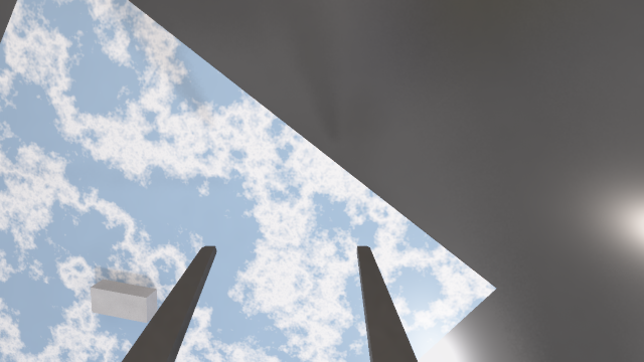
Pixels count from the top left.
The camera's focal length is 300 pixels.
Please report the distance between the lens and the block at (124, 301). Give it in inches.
Roughly 8.4 in.

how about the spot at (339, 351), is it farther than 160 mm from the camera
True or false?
True.

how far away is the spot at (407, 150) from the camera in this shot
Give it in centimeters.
Roughly 17.9 cm.

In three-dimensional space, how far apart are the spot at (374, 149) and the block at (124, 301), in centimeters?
Roughly 20.7 cm.

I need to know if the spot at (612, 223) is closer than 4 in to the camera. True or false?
False.

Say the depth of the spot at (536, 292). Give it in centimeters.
Roughly 18.6 cm.

